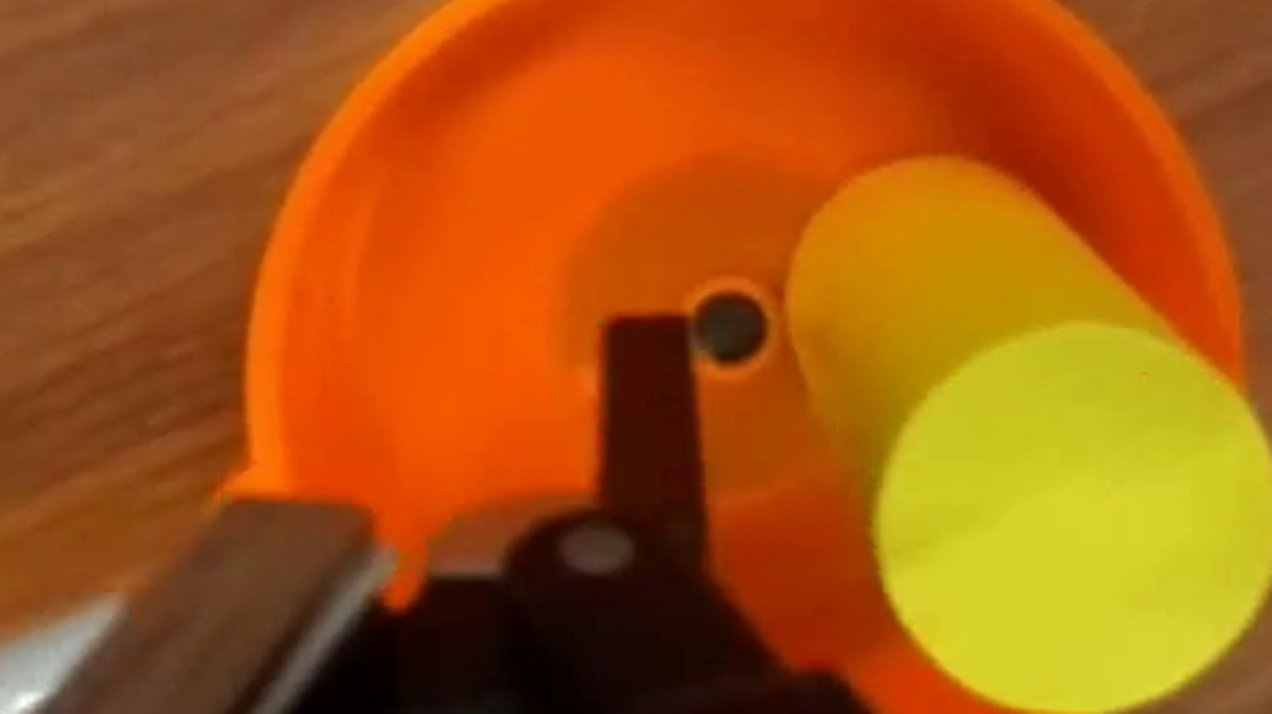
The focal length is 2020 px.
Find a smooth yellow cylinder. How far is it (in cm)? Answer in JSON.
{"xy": [1049, 442], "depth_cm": 13.9}
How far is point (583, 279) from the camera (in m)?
0.202
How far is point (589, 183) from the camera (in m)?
0.200
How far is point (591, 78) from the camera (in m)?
0.197
